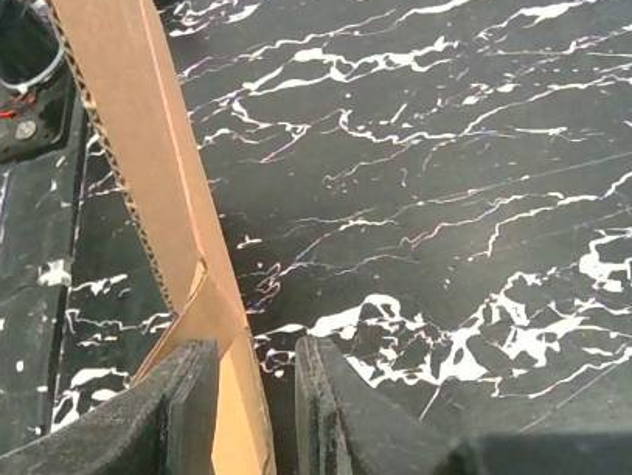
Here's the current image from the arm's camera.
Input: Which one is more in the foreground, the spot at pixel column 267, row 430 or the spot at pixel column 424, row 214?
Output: spot at pixel column 267, row 430
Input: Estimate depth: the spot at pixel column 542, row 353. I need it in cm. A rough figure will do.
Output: 30
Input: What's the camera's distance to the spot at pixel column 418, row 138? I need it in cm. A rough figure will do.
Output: 39
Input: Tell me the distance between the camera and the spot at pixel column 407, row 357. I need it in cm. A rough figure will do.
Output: 31
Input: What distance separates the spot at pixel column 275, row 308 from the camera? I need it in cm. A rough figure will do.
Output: 35
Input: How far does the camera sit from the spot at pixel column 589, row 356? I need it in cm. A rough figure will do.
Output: 29
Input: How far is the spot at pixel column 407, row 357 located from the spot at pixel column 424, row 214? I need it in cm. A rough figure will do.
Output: 9
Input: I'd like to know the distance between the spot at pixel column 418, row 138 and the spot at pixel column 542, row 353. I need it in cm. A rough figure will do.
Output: 15
